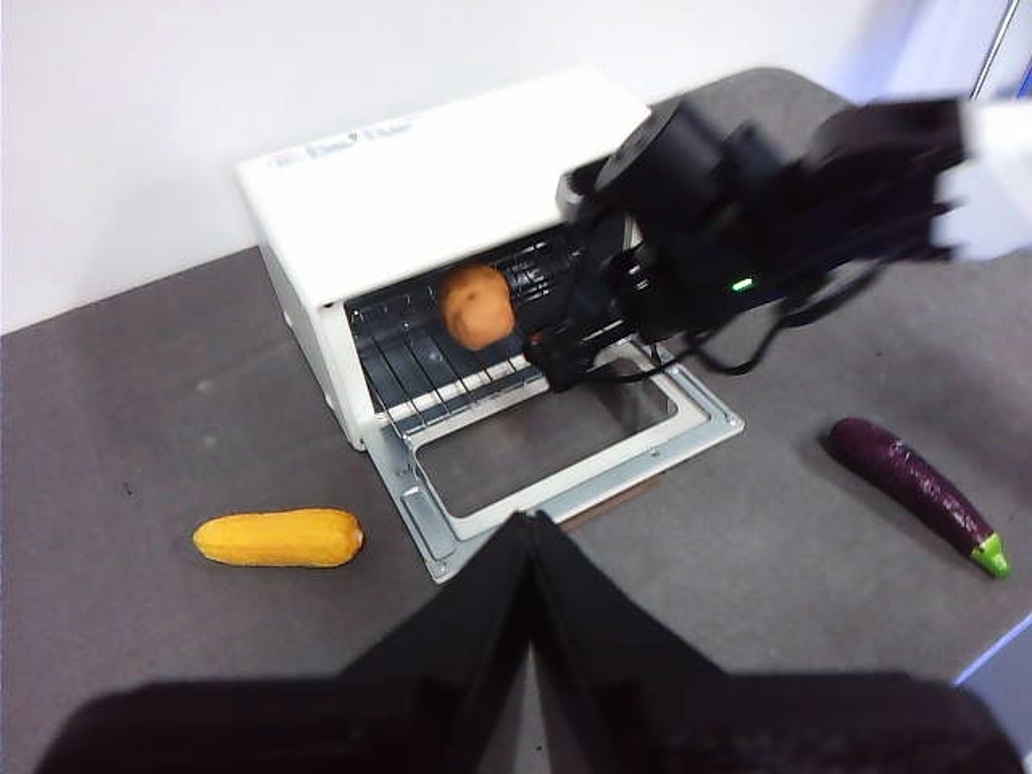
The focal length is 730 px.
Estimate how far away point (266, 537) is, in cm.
57.4
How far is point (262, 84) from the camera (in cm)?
76.3
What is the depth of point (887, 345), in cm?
73.5
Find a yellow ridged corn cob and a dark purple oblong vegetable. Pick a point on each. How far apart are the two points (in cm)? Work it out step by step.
Yellow ridged corn cob: at (310, 536), depth ≈ 56.9 cm
Dark purple oblong vegetable: at (865, 447), depth ≈ 62.1 cm
Gap in the image plane ≈ 45.8 cm
Depth gap = 62.1 - 56.9 = 5.2 cm
Straight-line distance = sqrt(gap in the image plane^2 + depth gap^2) = sqrt(45.8^2 + 5.2^2) = 46.1 cm
